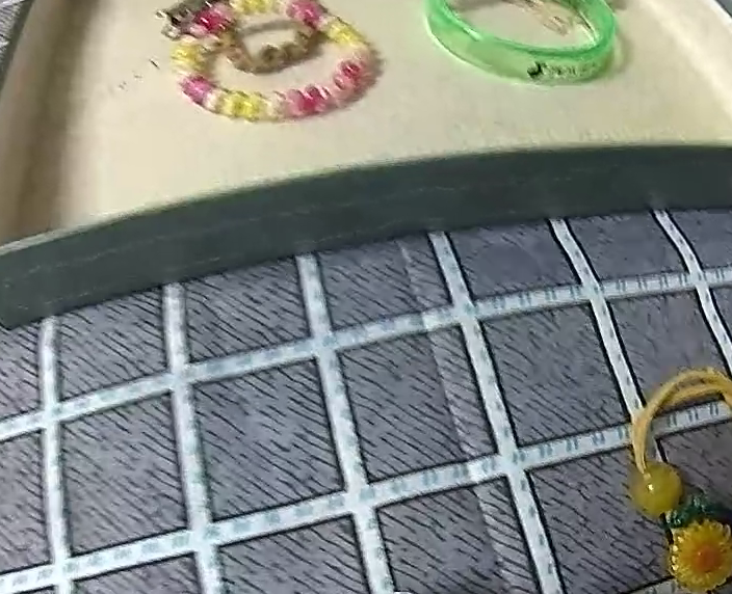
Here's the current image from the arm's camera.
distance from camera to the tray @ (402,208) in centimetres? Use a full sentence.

The tray @ (402,208) has a depth from the camera of 18cm.

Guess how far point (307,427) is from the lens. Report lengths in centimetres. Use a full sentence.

The camera sees point (307,427) at a depth of 16cm.

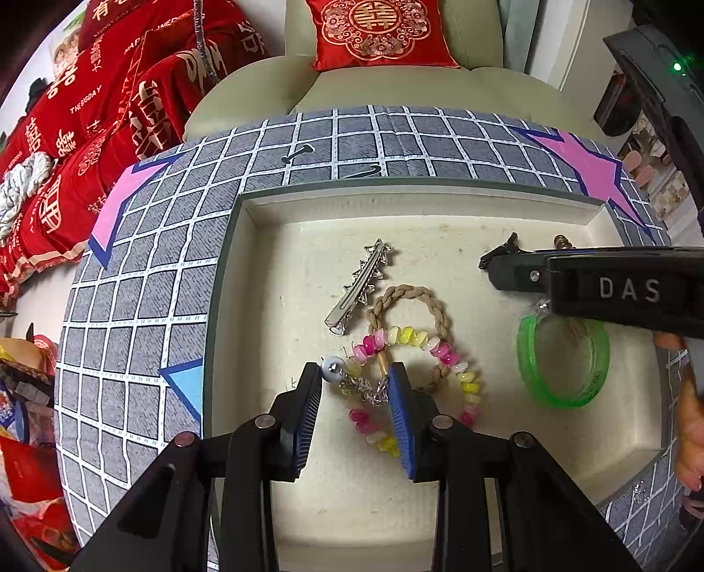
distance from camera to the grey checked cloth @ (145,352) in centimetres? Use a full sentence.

The grey checked cloth @ (145,352) has a depth from the camera of 15cm.

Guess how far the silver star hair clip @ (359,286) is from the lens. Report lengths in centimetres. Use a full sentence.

The camera sees the silver star hair clip @ (359,286) at a depth of 15cm.

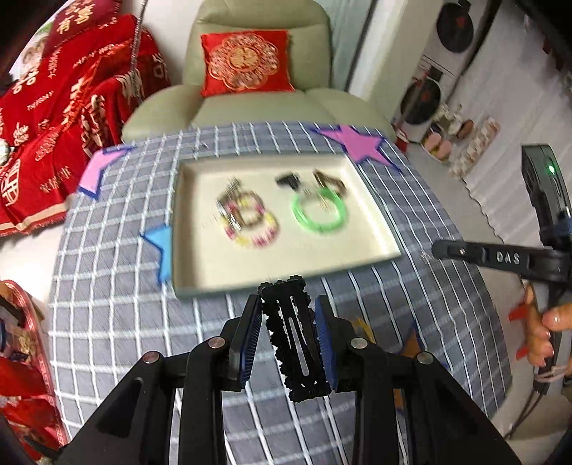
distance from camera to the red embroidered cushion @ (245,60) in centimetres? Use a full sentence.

The red embroidered cushion @ (245,60) has a depth from the camera of 69cm.

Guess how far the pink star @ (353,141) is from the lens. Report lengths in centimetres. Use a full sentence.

The camera sees the pink star @ (353,141) at a depth of 47cm.

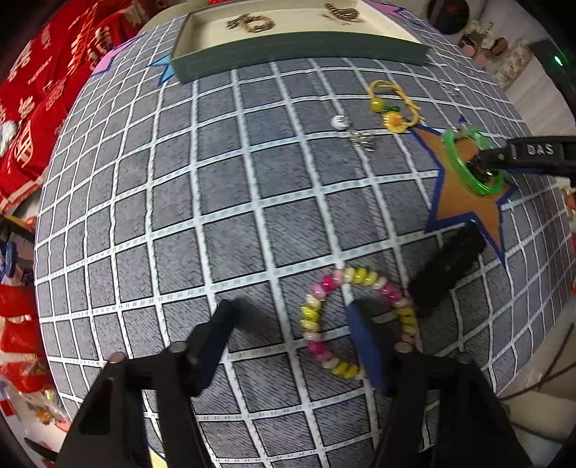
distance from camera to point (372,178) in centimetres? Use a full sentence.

Point (372,178) has a depth from the camera of 12cm.

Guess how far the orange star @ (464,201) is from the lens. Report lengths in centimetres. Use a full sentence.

The camera sees the orange star @ (464,201) at a depth of 12cm.

